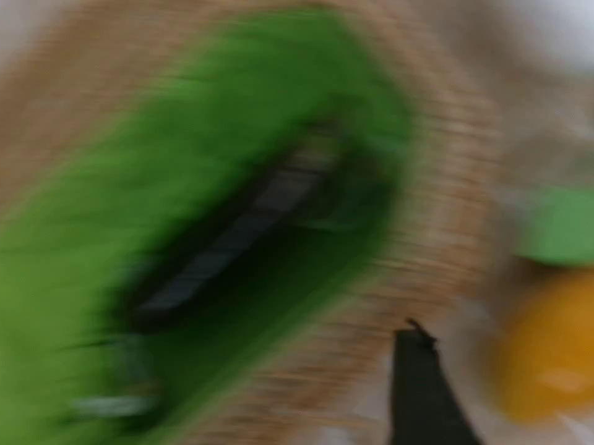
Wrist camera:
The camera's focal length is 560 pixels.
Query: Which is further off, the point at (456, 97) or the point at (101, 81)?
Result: point at (101, 81)
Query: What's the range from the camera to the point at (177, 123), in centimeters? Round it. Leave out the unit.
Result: 27
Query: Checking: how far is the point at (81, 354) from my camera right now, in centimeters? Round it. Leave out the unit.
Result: 31
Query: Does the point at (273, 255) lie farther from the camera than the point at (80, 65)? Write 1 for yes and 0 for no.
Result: 0
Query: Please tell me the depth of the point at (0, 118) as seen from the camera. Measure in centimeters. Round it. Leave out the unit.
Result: 41
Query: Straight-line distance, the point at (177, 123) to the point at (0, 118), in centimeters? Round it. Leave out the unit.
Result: 22
